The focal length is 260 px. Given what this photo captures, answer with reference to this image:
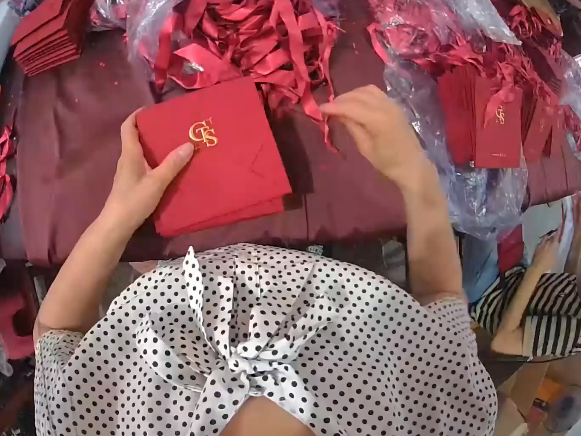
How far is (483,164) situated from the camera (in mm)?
312

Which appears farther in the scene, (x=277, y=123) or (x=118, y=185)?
(x=277, y=123)

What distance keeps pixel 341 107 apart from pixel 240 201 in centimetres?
14.8

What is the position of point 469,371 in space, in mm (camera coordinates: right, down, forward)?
(147, 126, 146)

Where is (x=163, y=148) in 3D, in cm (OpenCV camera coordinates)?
(-13.1, -7.1, 24.1)

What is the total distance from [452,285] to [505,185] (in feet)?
0.834

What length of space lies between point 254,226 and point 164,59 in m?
0.231

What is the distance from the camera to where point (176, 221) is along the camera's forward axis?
24.6 cm

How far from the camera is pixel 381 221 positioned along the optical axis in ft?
1.125

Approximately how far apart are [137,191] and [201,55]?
165 mm

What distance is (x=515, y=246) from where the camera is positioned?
62.6 centimetres

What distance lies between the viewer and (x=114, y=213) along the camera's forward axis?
0.679 ft

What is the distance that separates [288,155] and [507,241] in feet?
2.644

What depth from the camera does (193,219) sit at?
0.249m

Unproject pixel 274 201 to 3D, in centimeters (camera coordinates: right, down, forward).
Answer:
(-1.7, -1.7, 26.9)

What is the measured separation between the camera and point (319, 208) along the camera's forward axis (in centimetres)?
32.8

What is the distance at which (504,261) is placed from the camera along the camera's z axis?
0.629 metres

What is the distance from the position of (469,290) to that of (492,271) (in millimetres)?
99

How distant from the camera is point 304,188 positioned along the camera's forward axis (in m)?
0.323
